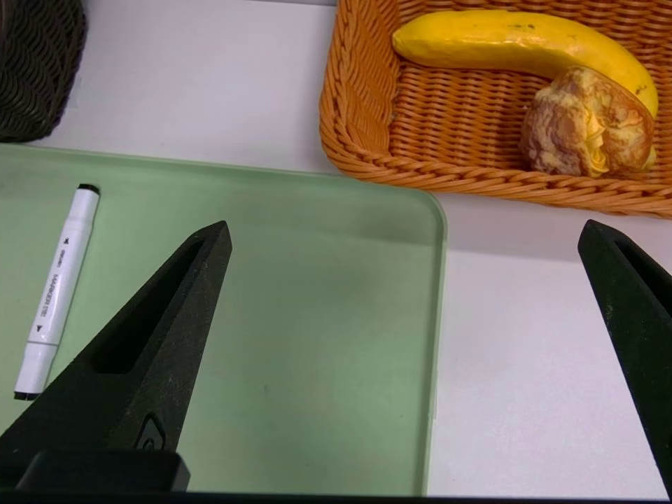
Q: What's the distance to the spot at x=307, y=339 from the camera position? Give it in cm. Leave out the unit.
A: 31.1
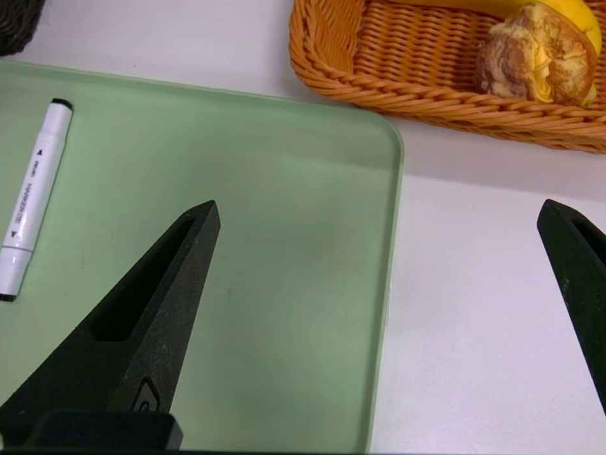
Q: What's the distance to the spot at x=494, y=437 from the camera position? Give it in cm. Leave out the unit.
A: 27.1
